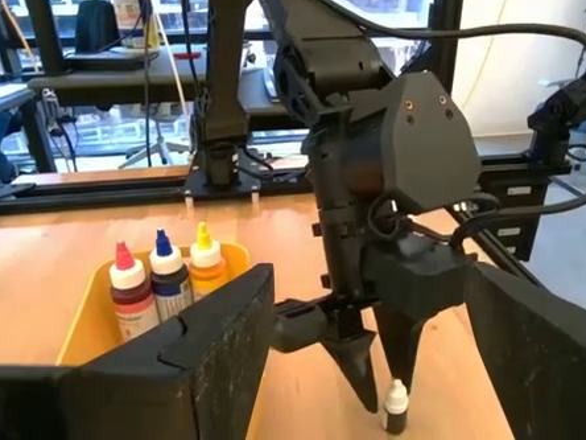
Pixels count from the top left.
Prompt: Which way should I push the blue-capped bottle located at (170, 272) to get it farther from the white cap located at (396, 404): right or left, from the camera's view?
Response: Left

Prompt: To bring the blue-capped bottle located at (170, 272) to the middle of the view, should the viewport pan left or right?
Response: Left

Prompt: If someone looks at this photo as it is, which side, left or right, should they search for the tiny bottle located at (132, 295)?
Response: Left

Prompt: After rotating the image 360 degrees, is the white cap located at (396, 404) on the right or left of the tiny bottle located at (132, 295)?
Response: Right

